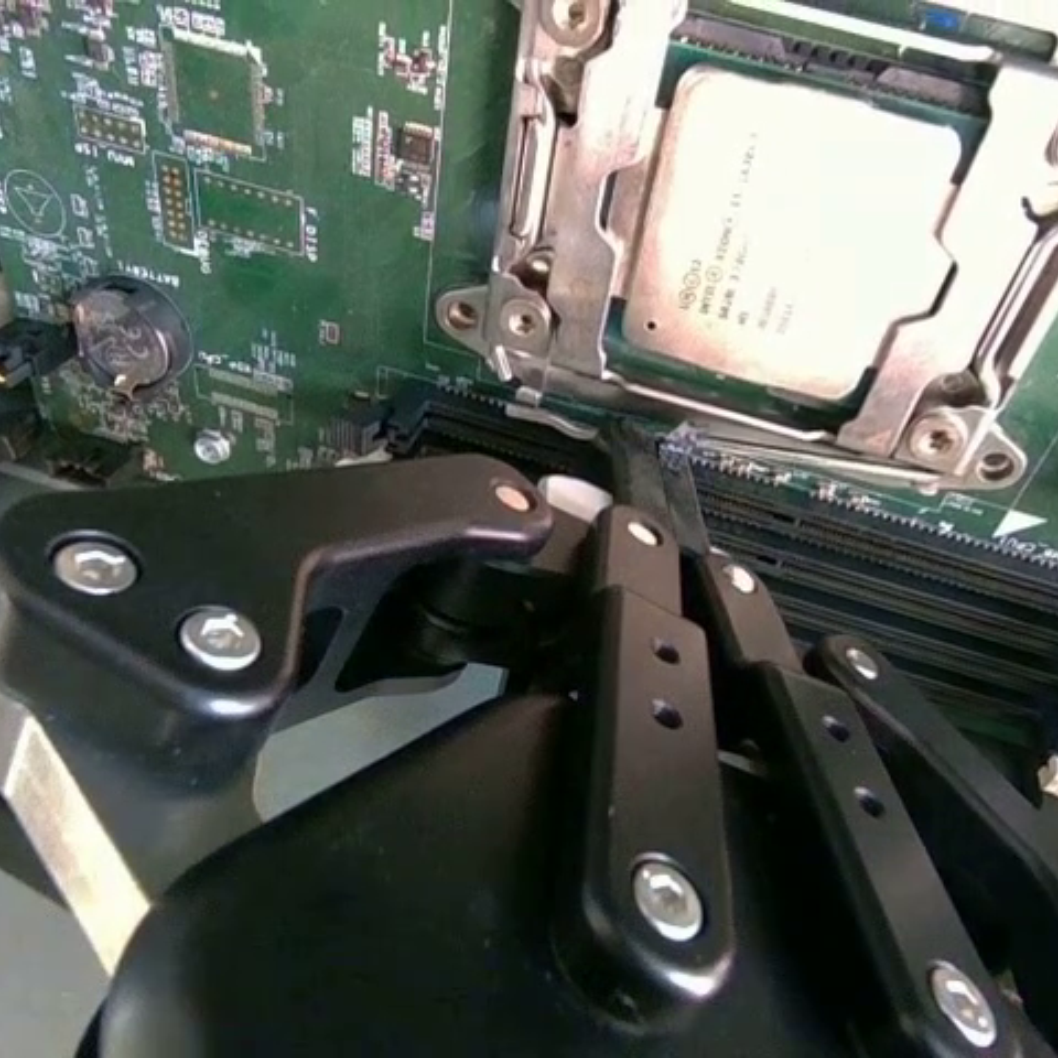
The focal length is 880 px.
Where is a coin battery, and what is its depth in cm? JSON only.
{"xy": [126, 336], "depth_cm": 16.6}
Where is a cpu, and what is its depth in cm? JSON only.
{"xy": [792, 219], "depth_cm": 12.2}
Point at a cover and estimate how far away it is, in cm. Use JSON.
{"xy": [569, 179], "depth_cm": 12.8}
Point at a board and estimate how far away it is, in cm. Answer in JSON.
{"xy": [309, 219], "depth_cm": 14.9}
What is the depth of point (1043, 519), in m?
0.149
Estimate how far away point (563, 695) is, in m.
0.093
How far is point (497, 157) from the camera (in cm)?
13.5
